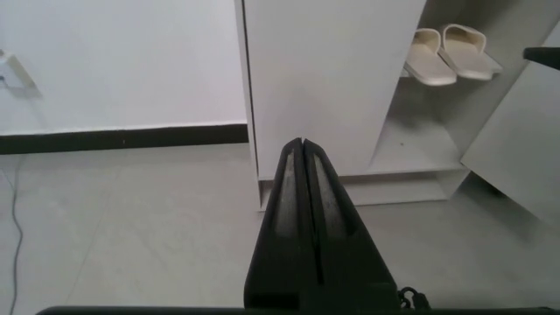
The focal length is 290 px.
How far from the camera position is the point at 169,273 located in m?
0.56

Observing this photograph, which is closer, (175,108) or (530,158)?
(530,158)

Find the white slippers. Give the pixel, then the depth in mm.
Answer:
(453, 53), 465 mm

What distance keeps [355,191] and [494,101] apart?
318 mm

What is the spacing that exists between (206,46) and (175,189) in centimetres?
33.2

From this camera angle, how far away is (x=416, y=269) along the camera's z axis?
57.2 cm

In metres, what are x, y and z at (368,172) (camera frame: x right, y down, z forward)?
(0.181, 0.027, 0.561)

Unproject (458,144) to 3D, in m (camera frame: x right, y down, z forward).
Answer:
(0.384, -0.030, 0.596)

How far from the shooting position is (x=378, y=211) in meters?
0.66

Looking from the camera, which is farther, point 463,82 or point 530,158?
point 463,82

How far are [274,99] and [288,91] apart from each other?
2.3 cm

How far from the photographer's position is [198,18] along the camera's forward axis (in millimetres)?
547

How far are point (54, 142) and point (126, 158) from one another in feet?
0.59

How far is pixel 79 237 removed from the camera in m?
0.61

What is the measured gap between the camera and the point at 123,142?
0.73m

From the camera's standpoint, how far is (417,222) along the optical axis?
0.64 meters

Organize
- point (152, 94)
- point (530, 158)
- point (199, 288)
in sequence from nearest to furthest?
point (530, 158)
point (199, 288)
point (152, 94)

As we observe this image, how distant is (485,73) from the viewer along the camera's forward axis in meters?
0.43
